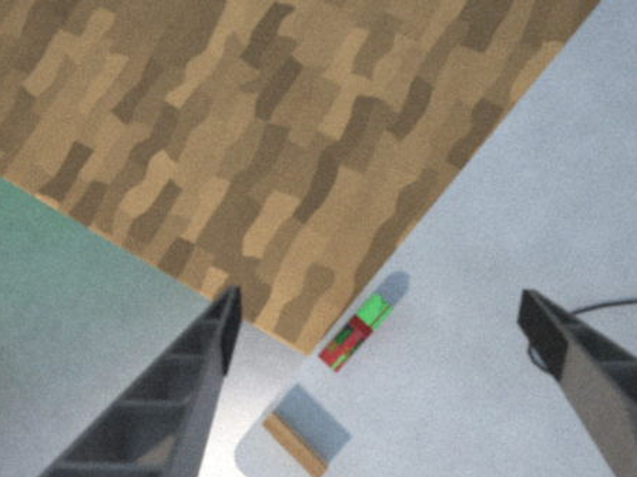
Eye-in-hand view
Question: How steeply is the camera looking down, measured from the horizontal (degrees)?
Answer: approx. 77°

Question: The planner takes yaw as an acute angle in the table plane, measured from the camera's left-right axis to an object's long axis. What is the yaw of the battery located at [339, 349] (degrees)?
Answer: approx. 48°

